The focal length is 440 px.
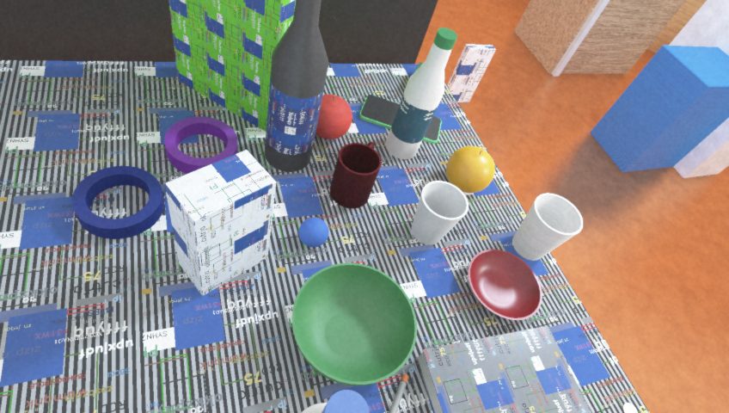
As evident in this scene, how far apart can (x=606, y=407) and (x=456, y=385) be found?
22.5 centimetres

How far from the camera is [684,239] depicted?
2088 mm

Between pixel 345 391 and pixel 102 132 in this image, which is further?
pixel 102 132

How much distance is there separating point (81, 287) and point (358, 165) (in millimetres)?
409

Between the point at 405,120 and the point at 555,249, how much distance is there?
4.541 feet

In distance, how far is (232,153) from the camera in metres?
0.679

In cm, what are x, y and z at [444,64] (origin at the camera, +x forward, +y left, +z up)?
(66.2, -11.9, 21.1)

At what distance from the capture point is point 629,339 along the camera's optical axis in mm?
1664

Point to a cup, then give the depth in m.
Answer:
(540,234), 0.661 m

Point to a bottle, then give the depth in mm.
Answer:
(420,99), 692 mm

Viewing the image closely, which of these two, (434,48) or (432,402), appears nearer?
(432,402)

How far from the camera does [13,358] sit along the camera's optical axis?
0.469m

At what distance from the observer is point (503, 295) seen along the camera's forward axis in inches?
25.89

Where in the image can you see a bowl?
(505, 285)

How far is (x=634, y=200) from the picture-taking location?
2.181 m

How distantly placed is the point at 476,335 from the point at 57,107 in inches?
28.22

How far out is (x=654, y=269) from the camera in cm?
192.0

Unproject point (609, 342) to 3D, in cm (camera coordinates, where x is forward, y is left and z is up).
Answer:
(163.4, -90.2, -50.3)

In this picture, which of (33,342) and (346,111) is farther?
(346,111)

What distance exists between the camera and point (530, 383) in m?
0.556
